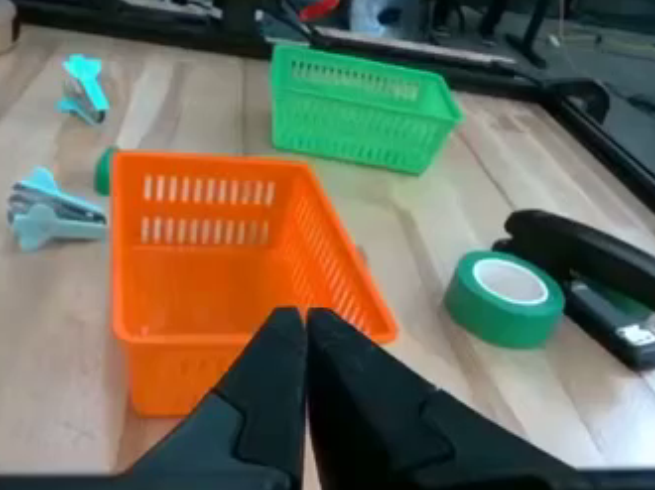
For the black stapler at column 598, row 266 to switch to the other side of the gripper, must it move left or right in the camera's view?
Answer: Left
Would pushing the black stapler at column 598, row 266 toward the gripper mean moving it rightward in the camera's view?
Answer: No
Sliding the camera sideways to get the green tape roll at column 505, row 298 out of the shot quickest, which way should it move, right or left?
Answer: Left
